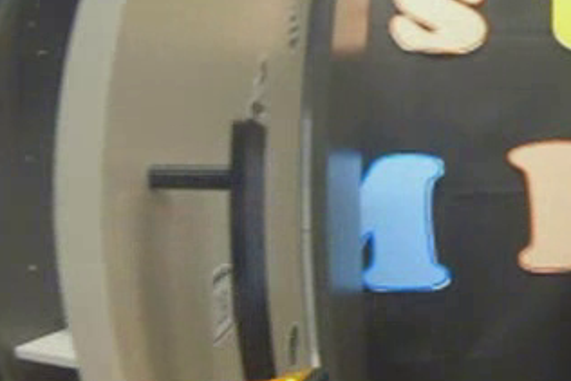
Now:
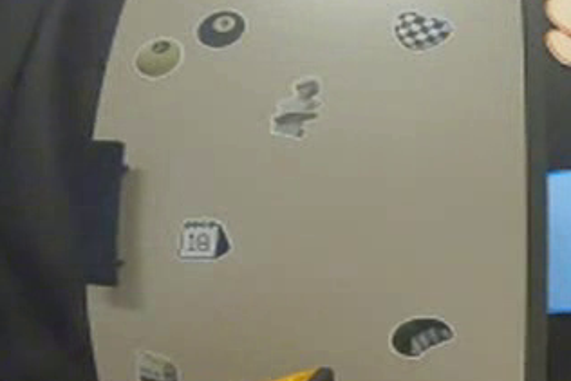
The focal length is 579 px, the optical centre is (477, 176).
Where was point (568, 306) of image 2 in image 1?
[399, 284]
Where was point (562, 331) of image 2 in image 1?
[389, 308]
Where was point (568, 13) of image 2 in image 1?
out of view
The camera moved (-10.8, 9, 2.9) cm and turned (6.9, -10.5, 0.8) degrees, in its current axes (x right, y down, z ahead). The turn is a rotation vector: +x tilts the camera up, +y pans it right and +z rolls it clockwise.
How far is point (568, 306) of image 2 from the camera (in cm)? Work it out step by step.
In image 1: (399, 284)
Lens distortion: too large to triangulate
Depth by eye ≈ 97.3 cm
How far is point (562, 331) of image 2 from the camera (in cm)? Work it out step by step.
In image 1: (389, 308)
Lens distortion: too large to triangulate
Depth by eye ≈ 97.0 cm
